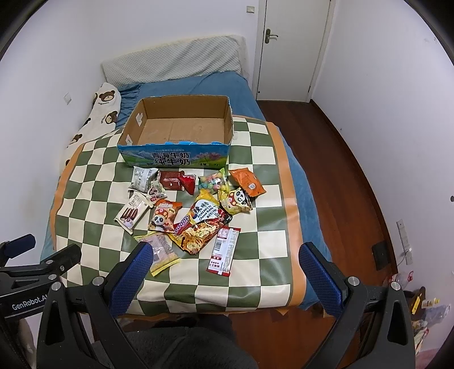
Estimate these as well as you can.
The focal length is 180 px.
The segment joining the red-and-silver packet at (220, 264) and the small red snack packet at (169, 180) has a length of 326 millimetres.
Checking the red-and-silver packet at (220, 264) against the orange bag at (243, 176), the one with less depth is the red-and-silver packet.
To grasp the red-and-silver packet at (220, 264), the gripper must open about 61 millimetres.
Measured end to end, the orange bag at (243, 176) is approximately 111 millimetres.
